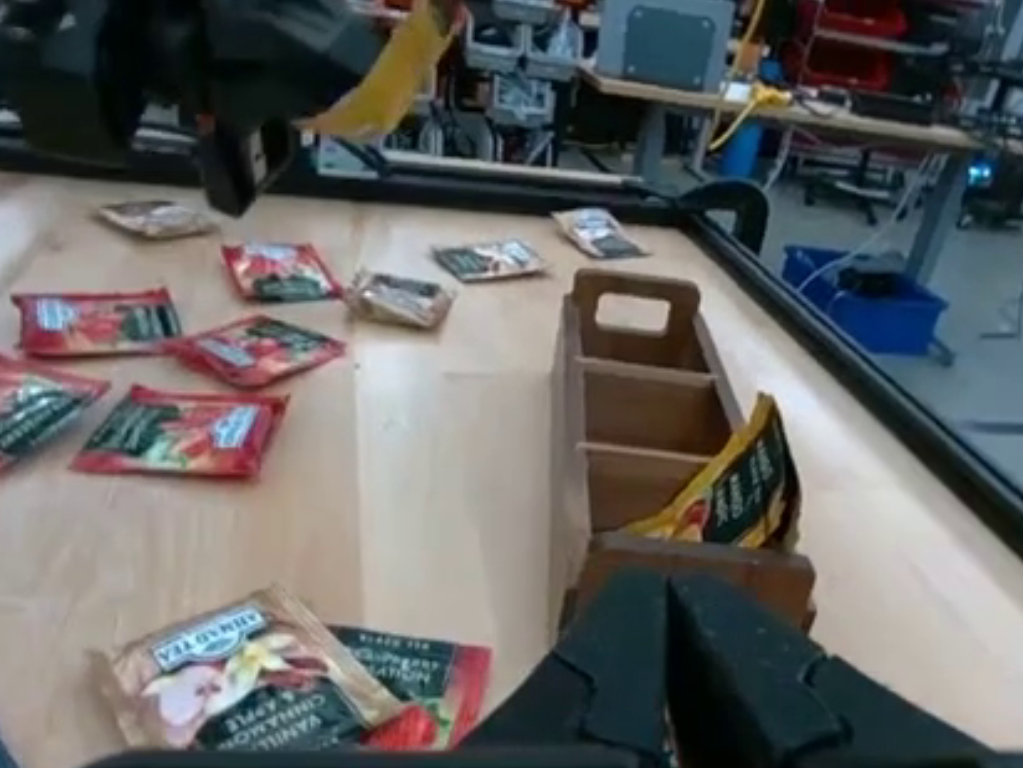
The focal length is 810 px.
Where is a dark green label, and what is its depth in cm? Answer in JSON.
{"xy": [13, 431], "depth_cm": 32.6}
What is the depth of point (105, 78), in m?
0.280
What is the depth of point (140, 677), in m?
0.235
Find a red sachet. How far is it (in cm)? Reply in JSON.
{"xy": [189, 433], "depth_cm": 34.7}
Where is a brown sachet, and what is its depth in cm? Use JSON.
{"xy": [239, 679], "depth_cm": 23.5}
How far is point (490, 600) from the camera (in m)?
0.298
